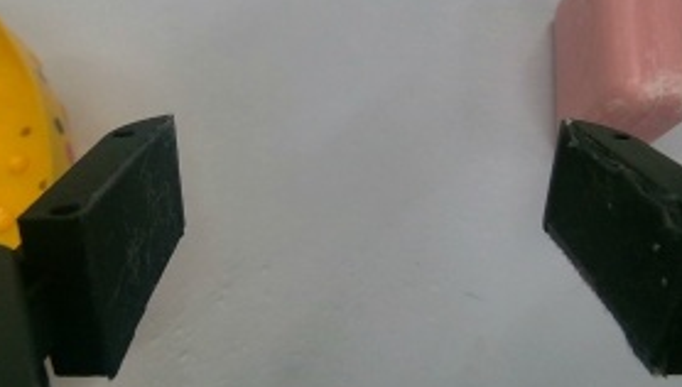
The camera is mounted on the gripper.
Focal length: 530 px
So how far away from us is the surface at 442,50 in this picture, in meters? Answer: ~0.233 m.
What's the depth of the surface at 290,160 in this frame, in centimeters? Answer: ~21.5 cm.
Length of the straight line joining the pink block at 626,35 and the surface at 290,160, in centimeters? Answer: ~12.8 cm.
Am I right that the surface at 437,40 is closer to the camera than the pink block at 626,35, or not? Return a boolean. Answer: False
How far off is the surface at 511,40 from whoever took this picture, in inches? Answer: ~9.2 in.
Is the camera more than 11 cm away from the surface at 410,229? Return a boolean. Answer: True
